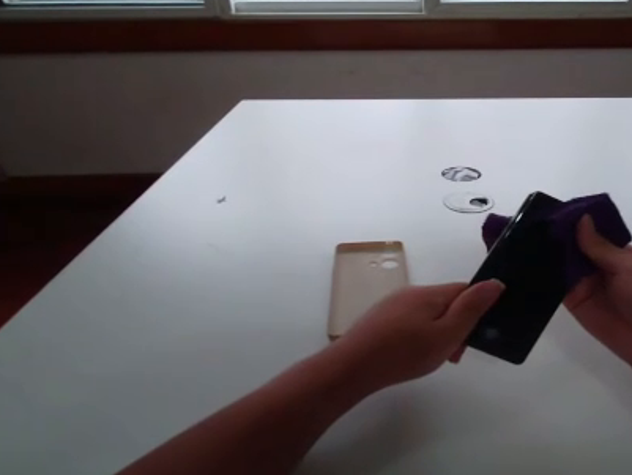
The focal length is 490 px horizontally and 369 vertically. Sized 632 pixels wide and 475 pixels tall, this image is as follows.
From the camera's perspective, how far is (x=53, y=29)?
71.49 inches

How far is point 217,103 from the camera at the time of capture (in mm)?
2053

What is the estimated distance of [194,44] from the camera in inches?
70.59

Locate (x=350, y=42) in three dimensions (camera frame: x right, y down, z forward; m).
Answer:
(0.120, -0.926, 1.691)

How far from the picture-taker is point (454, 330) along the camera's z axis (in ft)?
1.116

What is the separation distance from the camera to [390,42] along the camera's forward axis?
65.33 inches

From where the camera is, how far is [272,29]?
1673mm

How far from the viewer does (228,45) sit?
1782mm

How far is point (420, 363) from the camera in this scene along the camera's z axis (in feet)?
1.122

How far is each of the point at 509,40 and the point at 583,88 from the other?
0.424 meters

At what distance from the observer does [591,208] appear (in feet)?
1.126

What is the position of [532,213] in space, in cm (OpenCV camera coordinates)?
(16.5, -2.4, 35.3)

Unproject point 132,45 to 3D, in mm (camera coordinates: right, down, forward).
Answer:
(-647, -920, 1850)

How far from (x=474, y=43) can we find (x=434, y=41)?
0.488 feet
